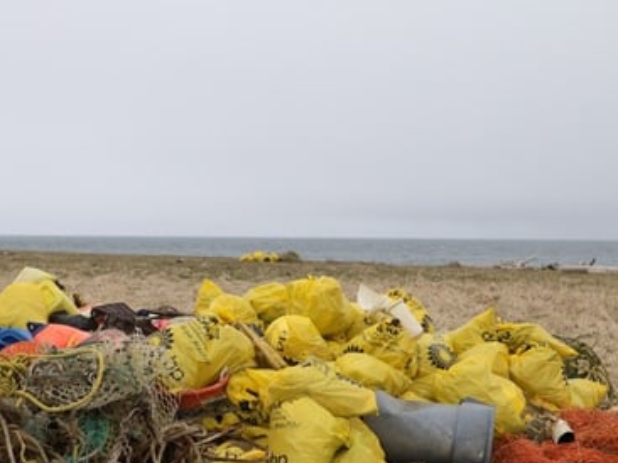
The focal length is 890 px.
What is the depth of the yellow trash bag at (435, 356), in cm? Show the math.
Edges: (428, 332), (428, 373)
Physical size ≈ 25.9 cm
Apparent size = 373 − 332 = 41 px
Distance from the camera = focal length × physical size ÷ apparent size = 890 × 25.9 ÷ 41 = 562.2 cm
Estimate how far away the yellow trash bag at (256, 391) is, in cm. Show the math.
Edges: (225, 397), (280, 371)
Physical size ≈ 32.6 cm
Apparent size = √((280 − 225)² + (397 − 371)²) = 61 px
Distance from the camera = focal length × physical size ÷ apparent size = 890 × 32.6 ÷ 61 = 475.6 cm
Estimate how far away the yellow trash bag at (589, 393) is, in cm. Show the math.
Edges: (567, 389), (608, 389)
Physical size ≈ 28.5 cm
Apparent size = 608 − 567 = 41 px
Distance from the camera = focal length × physical size ÷ apparent size = 890 × 28.5 ÷ 41 = 618.7 cm
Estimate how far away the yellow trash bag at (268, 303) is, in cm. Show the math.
Edges: (250, 305), (287, 286)
Physical size ≈ 28.4 cm
Apparent size = √((287 − 250)² + (305 − 286)²) = 42 px
Distance from the camera = focal length × physical size ÷ apparent size = 890 × 28.4 ÷ 42 = 601.8 cm
